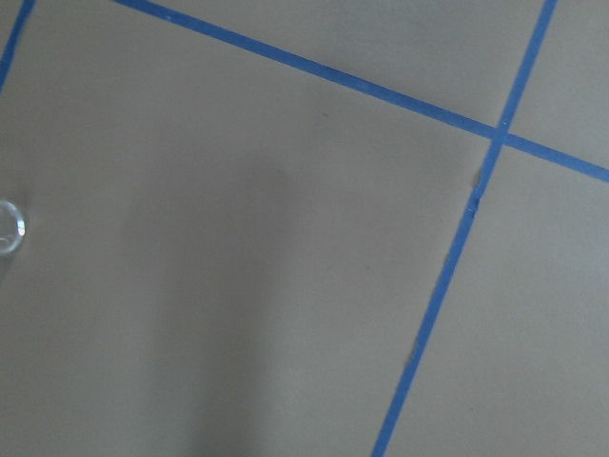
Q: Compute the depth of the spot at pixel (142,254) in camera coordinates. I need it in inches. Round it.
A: about 14 inches
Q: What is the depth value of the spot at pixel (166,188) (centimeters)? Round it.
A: about 36 centimeters
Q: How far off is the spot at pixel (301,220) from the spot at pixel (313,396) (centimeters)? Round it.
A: about 15 centimeters
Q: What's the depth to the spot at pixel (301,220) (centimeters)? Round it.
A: about 36 centimeters
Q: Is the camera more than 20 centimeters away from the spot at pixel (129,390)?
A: yes
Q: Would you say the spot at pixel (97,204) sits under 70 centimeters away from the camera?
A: yes
